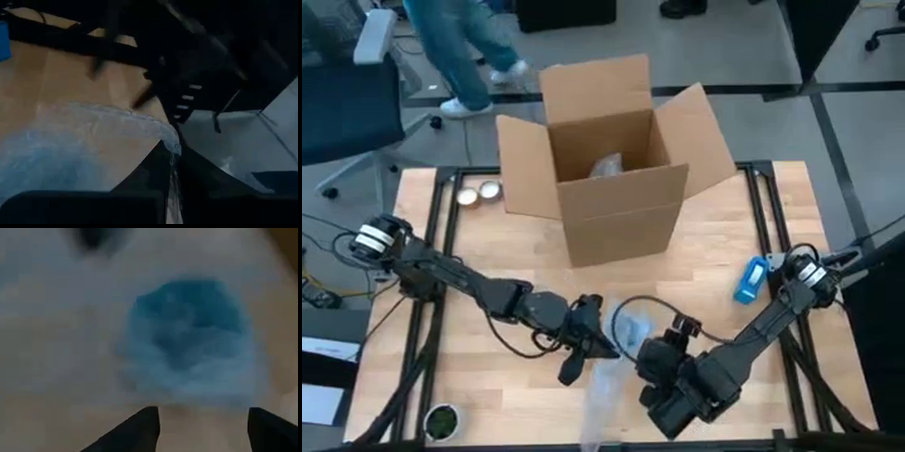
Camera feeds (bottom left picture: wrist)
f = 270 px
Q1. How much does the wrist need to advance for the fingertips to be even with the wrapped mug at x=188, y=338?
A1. I'd say 206 millimeters.

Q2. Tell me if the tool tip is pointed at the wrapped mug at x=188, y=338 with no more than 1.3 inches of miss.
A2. Yes.

